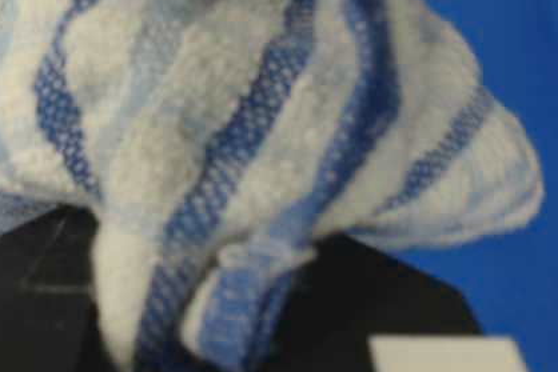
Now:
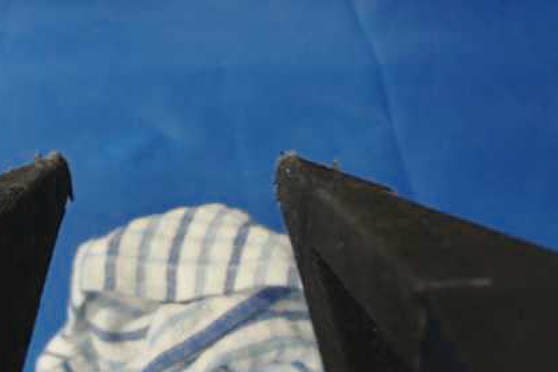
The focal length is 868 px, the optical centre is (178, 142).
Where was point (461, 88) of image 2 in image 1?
out of view
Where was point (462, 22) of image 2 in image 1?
out of view
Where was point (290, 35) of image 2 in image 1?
out of view
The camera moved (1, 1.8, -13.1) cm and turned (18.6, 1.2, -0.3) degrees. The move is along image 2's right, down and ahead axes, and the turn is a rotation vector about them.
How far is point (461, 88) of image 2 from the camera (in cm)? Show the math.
In image 1: out of view, so can't triangulate
Depth by eye ≈ 55.8 cm
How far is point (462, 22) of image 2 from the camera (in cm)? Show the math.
In image 1: out of view, so can't triangulate
Depth by eye ≈ 60.0 cm
